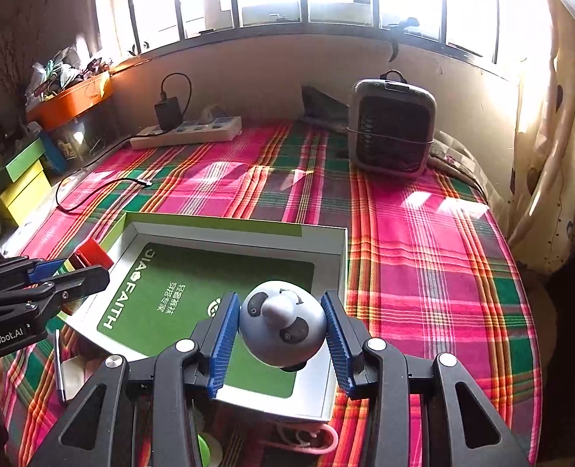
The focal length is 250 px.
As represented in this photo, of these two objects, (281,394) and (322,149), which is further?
(322,149)

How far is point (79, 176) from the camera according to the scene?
16.43 inches

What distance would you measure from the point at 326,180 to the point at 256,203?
0.101 m

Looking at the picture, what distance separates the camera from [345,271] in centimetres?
17.6

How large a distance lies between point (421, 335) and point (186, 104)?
0.613 meters

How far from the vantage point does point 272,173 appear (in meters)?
0.328

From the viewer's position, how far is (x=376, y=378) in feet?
0.216

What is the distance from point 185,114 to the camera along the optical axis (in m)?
0.507

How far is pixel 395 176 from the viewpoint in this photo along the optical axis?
1.055 feet

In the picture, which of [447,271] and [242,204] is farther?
[242,204]

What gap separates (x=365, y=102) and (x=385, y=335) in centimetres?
26.3

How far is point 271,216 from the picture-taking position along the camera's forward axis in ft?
0.902

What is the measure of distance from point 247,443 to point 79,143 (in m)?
0.696

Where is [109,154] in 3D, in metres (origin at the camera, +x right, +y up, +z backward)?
(-0.444, 0.203, -0.475)

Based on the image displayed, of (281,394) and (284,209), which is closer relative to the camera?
(281,394)

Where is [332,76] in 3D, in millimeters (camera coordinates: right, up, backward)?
(90, 309, -407)

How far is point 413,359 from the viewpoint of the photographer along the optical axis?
0.071 metres

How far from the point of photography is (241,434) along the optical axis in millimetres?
123

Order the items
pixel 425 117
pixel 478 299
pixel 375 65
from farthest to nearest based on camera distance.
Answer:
pixel 375 65 → pixel 425 117 → pixel 478 299

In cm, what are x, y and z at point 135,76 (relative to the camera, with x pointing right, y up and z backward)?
(-38.7, 41.0, -44.8)

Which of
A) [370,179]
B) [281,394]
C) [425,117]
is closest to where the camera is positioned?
[281,394]

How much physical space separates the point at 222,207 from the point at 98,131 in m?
0.535

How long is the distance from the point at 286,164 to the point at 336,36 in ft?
0.946
